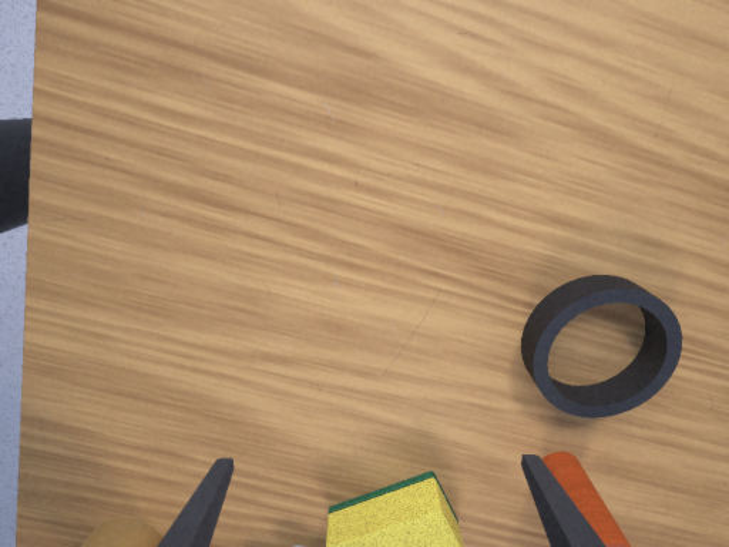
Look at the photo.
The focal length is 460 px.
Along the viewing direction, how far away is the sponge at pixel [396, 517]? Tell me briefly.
The distance between the lens and the sponge at pixel [396, 517] is 329mm.

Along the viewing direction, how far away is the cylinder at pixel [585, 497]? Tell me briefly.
The distance between the lens and the cylinder at pixel [585, 497] is 309mm.

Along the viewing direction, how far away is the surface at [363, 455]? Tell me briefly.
The distance between the lens and the surface at [363, 455] is 349mm.

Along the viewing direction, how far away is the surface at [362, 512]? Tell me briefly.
The distance between the lens and the surface at [362, 512] is 347mm.

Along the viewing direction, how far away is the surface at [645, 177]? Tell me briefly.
The distance between the lens and the surface at [645, 177] is 278mm.

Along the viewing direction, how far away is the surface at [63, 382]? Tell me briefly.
The distance between the lens and the surface at [63, 382] is 324mm.

